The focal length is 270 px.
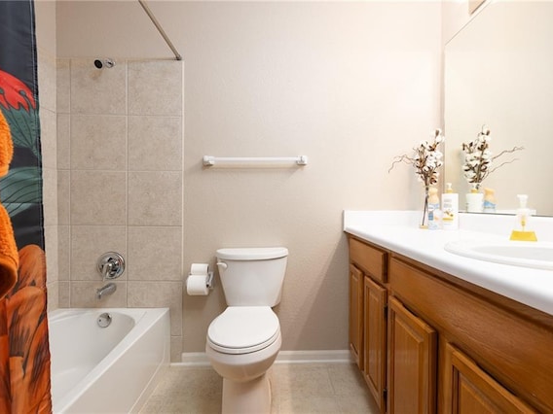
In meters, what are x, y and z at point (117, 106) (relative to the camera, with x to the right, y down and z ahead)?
(-0.95, -0.60, 1.64)

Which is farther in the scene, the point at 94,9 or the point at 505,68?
the point at 94,9

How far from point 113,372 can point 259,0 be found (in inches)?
81.9

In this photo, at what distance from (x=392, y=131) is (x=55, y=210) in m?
2.10

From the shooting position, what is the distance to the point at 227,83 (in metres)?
1.67

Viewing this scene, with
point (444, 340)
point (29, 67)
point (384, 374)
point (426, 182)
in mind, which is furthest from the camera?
point (426, 182)

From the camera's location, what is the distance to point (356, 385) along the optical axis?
4.85 ft

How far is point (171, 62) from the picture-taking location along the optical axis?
1.66 metres

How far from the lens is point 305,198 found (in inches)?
66.7

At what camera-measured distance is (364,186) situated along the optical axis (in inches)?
67.1

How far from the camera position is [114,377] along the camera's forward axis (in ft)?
3.62

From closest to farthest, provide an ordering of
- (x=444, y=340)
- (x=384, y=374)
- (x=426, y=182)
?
(x=444, y=340)
(x=384, y=374)
(x=426, y=182)

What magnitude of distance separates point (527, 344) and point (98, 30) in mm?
2330

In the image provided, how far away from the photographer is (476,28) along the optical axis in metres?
1.42

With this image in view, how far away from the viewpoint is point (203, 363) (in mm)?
1670

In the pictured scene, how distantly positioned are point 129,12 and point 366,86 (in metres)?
1.52

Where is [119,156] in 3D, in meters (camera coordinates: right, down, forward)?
(-0.94, -0.30, 1.65)

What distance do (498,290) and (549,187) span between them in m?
0.85

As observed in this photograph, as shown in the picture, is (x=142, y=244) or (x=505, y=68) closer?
(x=505, y=68)

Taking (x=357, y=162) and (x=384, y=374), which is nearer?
(x=384, y=374)

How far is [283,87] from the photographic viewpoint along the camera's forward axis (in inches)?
66.2

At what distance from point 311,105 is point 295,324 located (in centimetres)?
137

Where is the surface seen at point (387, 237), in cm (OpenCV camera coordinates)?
(46, 13, 113)
